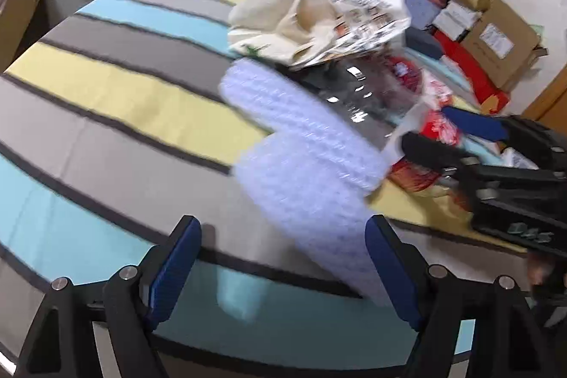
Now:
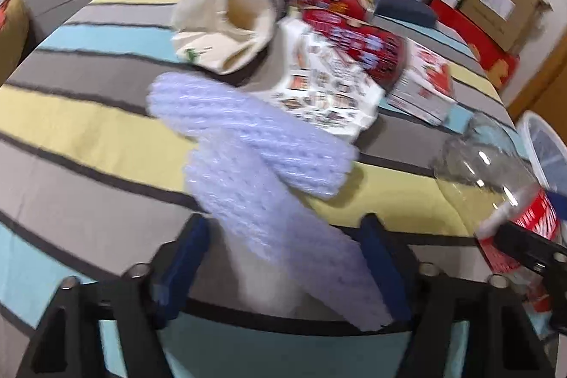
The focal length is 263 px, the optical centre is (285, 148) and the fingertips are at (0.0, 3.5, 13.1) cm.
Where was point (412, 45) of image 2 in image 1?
[426, 74]
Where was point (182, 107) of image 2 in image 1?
[253, 95]
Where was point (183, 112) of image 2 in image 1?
[253, 100]
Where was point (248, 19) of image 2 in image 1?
[311, 25]
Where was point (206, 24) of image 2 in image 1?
[266, 25]
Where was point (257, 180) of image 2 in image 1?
[309, 179]
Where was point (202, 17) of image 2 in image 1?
[264, 17]
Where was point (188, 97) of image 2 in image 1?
[259, 86]
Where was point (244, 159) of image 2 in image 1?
[302, 158]
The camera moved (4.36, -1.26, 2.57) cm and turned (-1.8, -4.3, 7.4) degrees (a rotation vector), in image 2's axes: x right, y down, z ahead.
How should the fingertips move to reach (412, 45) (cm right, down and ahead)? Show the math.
Match in image 1: (426, 74)
Lens distortion: too large to triangulate
Depth by eye ≈ 20.8 cm
Right of the camera ≈ 11.7 cm
Down from the camera ≈ -9.5 cm
Offset = (right, down, depth) - fingertips = (11.7, -9.5, 20.8) - (0.0, 3.5, 13.1) = (11.7, -13.0, 7.7) cm
Between the fingers? no
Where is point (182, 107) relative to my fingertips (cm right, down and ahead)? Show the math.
Match in image 1: (253, 95)
Lens distortion: small
With the camera's turn undone = (253, 95) rotated by (1.8, 4.3, -7.4) degrees = (266, 90)
Shift in x = 266 - 182 = 84 px
Pixels from centre = 266 - 285 = -19 px
Depth = (focal length * move right - pixels from centre * move ahead) / shift = (263 * 4.36 - (-19) * 2.57) / 84 = (1146.68 - (-48.83)) / 84 = 1195.51 / 84 = 14.2 cm
Right of the camera ≈ -6.0 cm
Down from the camera ≈ -2.4 cm
Offset = (right, down, depth) - fingertips = (-6.0, -2.4, 14.2) - (0.0, 3.5, 13.1) = (-6.0, -5.9, 1.1) cm
Between the fingers? no
